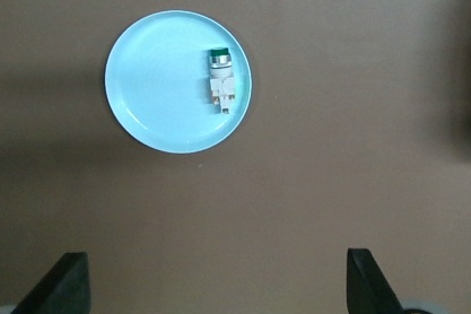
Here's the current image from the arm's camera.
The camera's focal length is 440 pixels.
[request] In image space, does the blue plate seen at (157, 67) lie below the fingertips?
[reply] No.
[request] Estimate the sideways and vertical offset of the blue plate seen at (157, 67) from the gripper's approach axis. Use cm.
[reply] Go 10.7 cm to the left and 6.3 cm up.
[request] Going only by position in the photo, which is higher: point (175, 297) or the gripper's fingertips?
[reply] In the photo, the gripper's fingertips appear higher than point (175, 297).
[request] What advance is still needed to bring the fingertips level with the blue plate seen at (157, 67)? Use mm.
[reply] 408 mm from the fingertips.
